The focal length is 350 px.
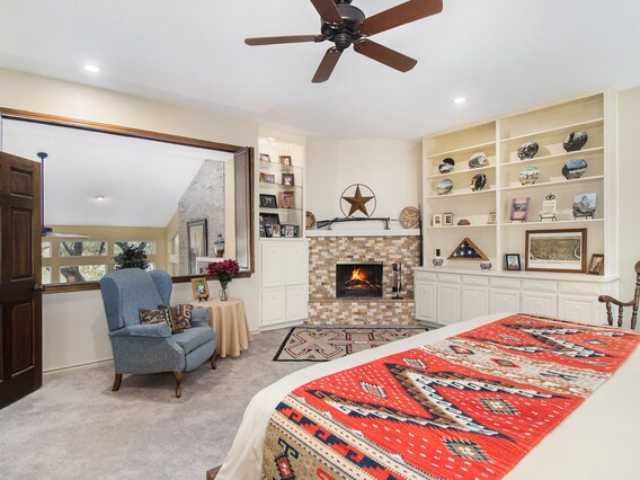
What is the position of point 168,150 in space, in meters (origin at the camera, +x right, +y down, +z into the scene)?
(-1.80, -1.07, 4.20)

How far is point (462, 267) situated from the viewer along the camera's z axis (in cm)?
500

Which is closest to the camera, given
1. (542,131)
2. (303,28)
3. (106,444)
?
(106,444)

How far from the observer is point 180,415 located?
251 cm

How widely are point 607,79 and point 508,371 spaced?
3.55 metres

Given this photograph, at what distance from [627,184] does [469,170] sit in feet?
5.42

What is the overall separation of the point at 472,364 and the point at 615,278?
3249 mm

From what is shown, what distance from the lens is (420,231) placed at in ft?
17.8

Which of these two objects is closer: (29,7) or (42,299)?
(29,7)

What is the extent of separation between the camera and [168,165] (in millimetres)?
4321

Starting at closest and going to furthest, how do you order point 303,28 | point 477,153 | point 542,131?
point 303,28 → point 542,131 → point 477,153

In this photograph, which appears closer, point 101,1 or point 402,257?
point 101,1

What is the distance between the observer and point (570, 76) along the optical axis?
334cm

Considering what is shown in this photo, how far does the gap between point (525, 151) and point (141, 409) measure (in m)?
4.83

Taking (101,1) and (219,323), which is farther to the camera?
(219,323)

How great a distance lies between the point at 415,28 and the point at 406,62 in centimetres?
36

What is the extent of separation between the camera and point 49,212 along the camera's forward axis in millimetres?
3490

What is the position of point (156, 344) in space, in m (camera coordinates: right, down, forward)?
(-1.32, 0.84, 2.83)

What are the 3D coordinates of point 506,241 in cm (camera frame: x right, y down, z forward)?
(247, 2, 458)

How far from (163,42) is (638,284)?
4.39 metres

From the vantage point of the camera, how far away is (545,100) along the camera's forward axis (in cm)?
396

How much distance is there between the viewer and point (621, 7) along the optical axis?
7.59 feet

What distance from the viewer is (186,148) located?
4286 millimetres
